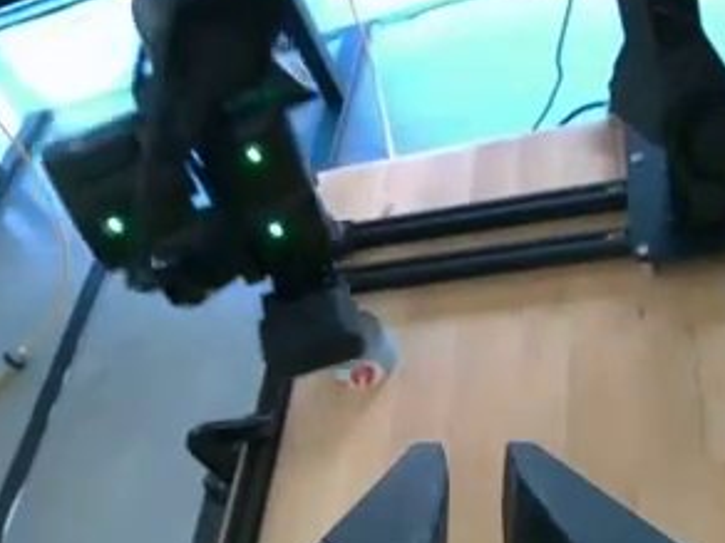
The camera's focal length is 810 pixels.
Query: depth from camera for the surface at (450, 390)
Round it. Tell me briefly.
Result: Depth: 0.6 m.
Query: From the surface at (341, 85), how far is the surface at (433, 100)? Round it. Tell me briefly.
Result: ~0.3 m
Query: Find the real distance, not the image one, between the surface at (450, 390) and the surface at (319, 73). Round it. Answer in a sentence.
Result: They're about 1.9 m apart.
